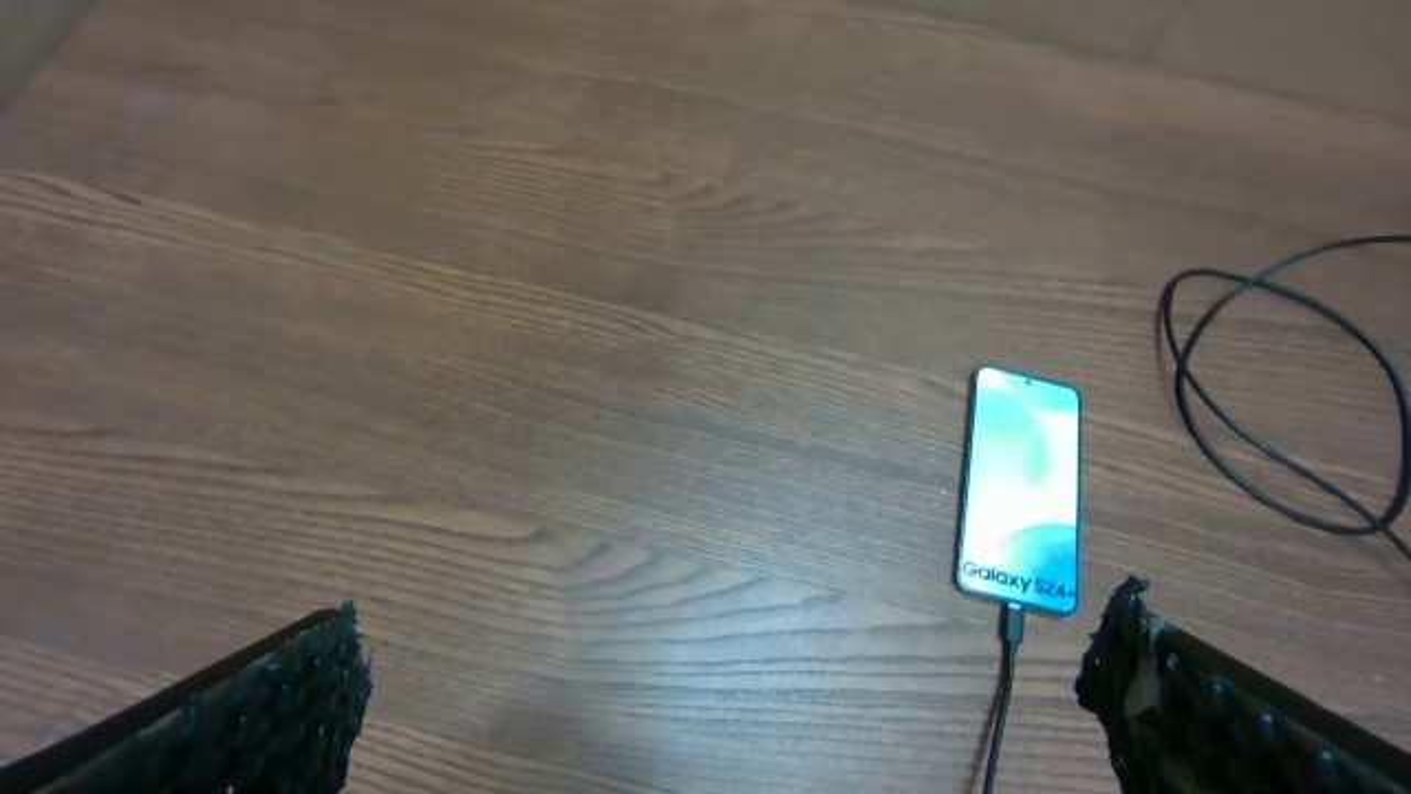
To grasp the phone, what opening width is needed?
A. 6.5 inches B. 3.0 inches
B. 3.0 inches
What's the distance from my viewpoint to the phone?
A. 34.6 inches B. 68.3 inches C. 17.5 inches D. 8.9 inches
C. 17.5 inches
